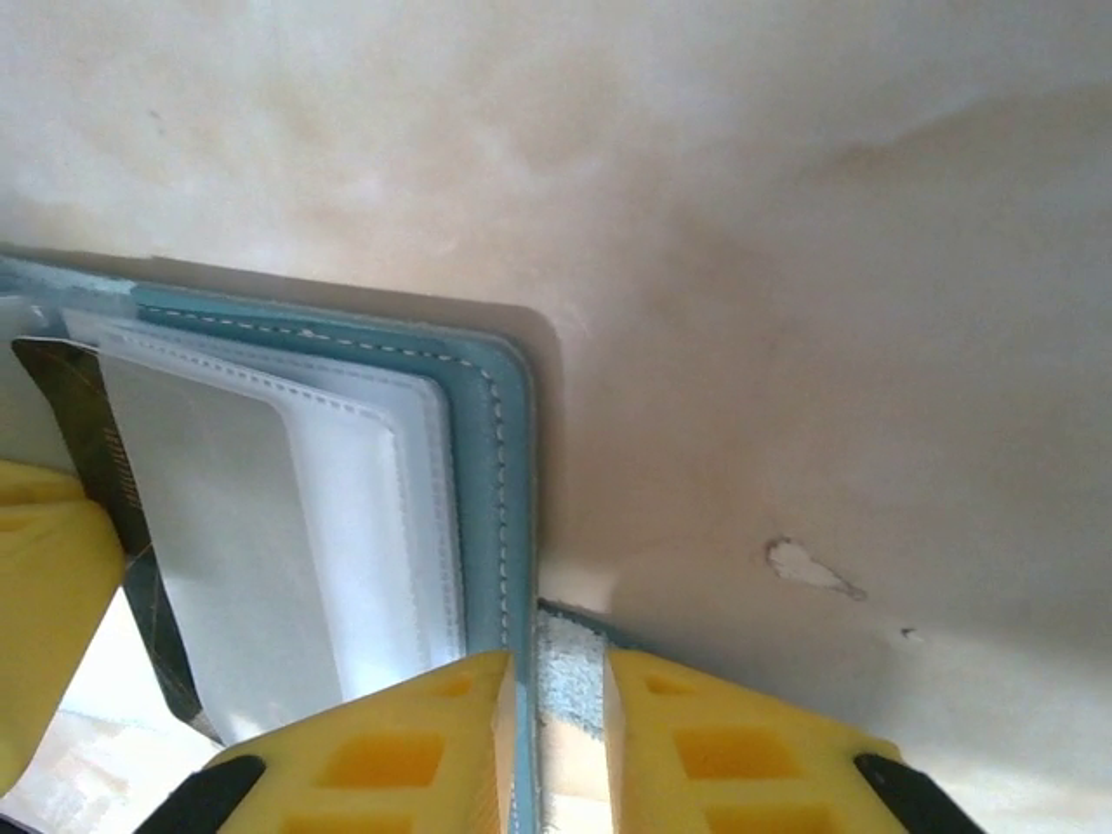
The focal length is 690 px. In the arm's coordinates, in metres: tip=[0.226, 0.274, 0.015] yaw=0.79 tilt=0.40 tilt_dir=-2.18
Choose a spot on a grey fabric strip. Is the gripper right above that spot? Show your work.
Grey fabric strip: pixel (572, 648)
Spot straight below the gripper: (575, 652)
Error right in the picture ≈ -0.001 m
Error up in the picture ≈ 0.001 m
Picture right, in the arm's axes = (cos(yaw), sin(yaw)) = (cos(0.79), sin(0.79)) = (0.704, 0.710)
Picture up, in the arm's axes = (-sin(yaw), cos(yaw)) = (-0.710, 0.704)
Move = error right × picture right + error up × picture up = -0.001 × (0.704, 0.710) + 0.001 × (-0.710, 0.704) = (-0.001, 0.000) m
New position = tip + move = (0.226, 0.274) + (-0.001, 0.000) = (0.225, 0.274) m
Length of the move = √((-0.001)² + 0.000²) = 0.001 m
Lined up (within 0.02 m)? 0.001 < 0.02, so yes
